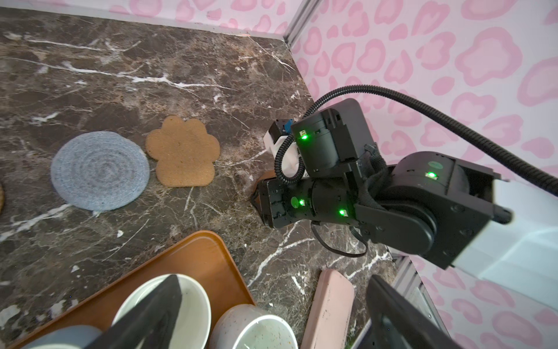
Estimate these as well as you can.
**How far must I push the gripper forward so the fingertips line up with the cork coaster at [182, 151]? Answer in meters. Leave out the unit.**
0.253

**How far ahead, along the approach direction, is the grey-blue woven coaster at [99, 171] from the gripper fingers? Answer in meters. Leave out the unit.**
0.182

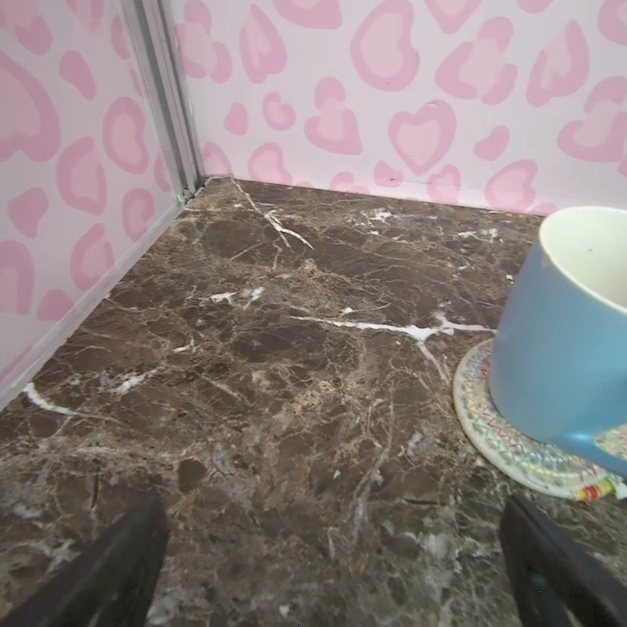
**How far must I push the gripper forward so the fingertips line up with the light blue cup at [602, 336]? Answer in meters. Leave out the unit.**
0.056

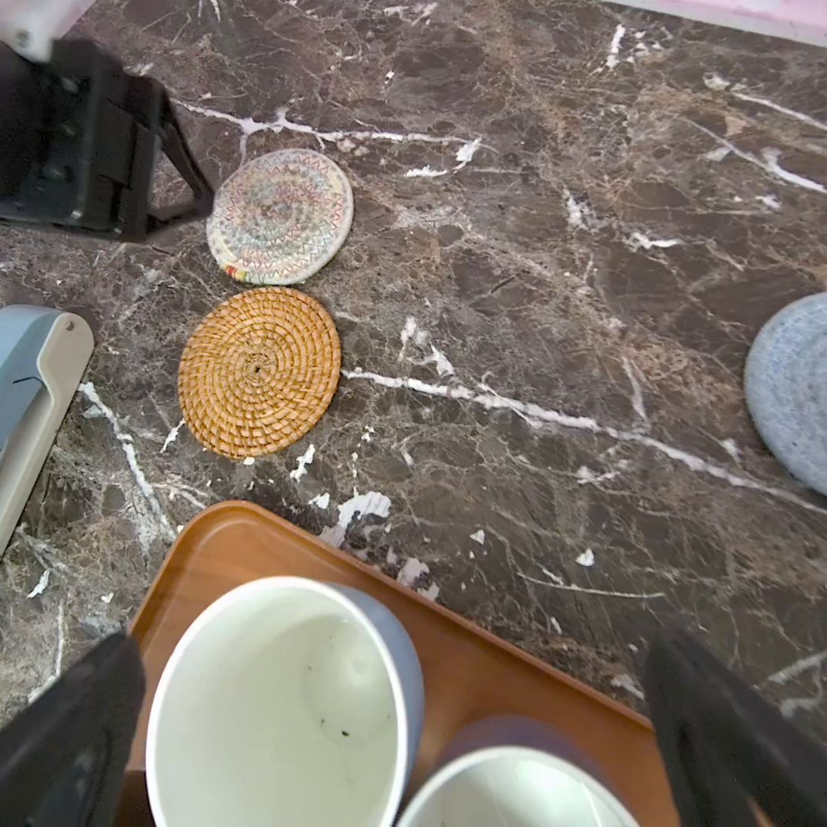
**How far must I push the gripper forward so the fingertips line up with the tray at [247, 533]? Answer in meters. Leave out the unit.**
0.157

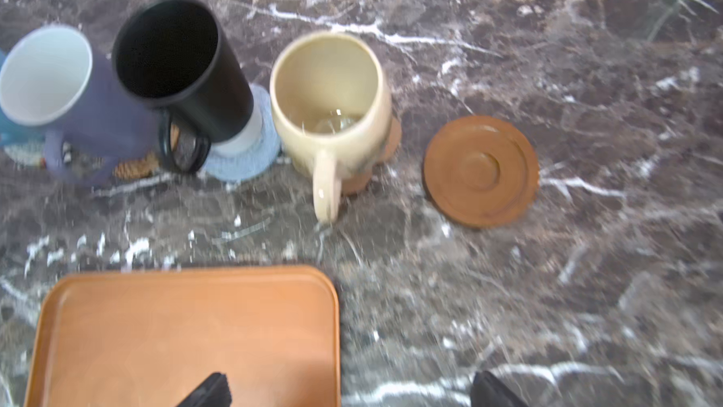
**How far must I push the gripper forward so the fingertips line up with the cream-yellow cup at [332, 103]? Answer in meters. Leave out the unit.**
0.228

